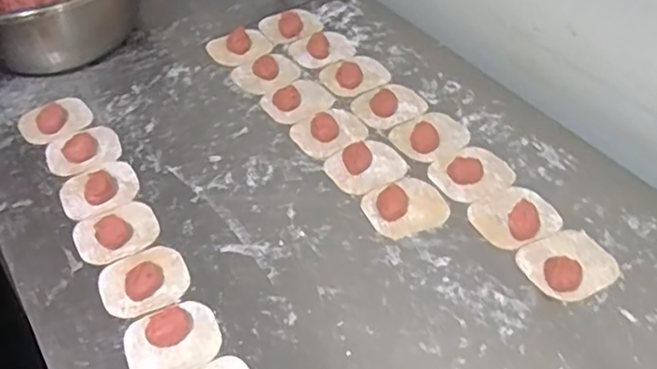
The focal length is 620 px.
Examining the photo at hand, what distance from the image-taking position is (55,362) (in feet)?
1.845

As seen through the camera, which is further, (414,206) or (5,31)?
(5,31)

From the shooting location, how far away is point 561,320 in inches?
22.22

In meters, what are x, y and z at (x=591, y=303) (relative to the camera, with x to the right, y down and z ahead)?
(0.243, 0.109, 0.574)

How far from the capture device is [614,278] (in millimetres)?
590

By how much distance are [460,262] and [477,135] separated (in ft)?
0.607

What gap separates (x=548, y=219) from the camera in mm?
639

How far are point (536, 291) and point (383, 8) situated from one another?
0.500 metres

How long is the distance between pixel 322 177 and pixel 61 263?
0.287m

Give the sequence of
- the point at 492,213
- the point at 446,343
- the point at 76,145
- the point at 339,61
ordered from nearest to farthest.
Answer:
the point at 446,343
the point at 492,213
the point at 76,145
the point at 339,61

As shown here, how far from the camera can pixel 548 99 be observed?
0.768 metres

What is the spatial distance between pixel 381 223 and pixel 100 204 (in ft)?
1.010

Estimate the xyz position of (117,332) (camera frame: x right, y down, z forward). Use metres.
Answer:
(-0.196, 0.137, 0.579)

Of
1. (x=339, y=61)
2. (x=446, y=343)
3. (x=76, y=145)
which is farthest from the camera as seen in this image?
(x=339, y=61)

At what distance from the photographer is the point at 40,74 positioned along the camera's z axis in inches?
33.50

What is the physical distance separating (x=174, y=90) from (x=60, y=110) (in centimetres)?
14.1

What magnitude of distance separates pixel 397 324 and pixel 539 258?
162 mm

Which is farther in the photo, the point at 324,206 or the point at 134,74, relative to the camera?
the point at 134,74

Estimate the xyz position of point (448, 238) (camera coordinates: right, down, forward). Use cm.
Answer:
(12.3, 5.5, 63.6)

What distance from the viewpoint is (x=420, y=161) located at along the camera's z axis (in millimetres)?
714

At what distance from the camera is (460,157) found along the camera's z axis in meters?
0.685

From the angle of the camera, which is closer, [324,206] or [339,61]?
[324,206]

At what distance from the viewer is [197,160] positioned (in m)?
0.724
